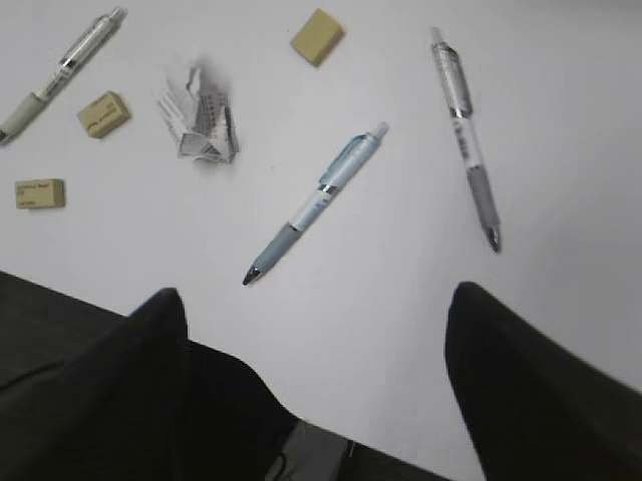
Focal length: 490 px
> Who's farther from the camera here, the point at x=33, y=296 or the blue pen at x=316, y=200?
The point at x=33, y=296 is more distant.
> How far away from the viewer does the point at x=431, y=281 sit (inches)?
Approximately 12.7in.
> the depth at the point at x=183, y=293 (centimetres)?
It's roughly 35.4cm from the lens.
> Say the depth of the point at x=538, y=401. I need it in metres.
0.078m from the camera.
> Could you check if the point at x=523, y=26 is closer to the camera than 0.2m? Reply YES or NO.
NO.
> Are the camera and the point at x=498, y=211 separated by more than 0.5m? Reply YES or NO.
NO.
